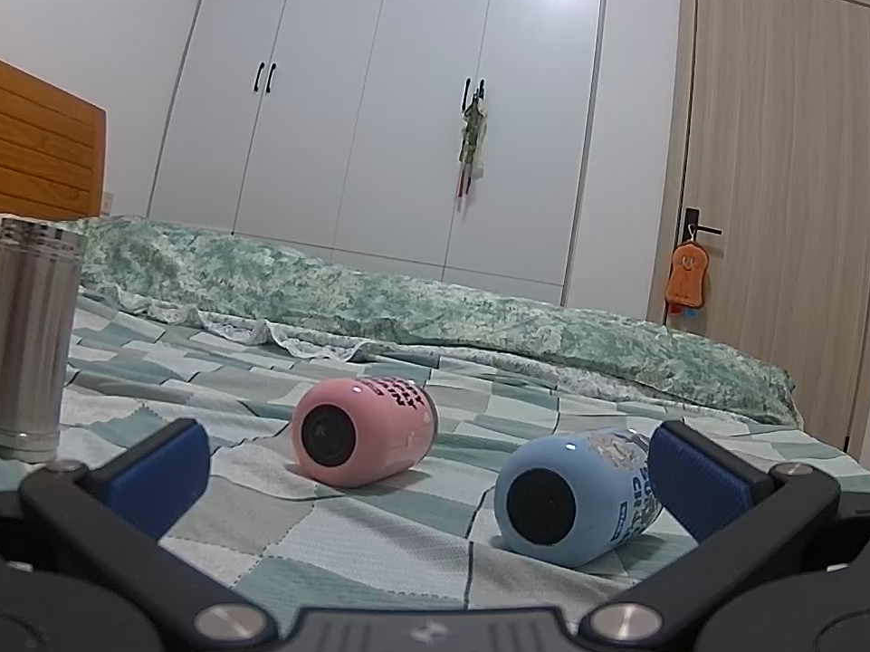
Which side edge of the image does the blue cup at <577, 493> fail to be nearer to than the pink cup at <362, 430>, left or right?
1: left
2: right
1
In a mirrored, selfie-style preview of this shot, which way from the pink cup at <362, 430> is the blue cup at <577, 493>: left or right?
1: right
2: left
2
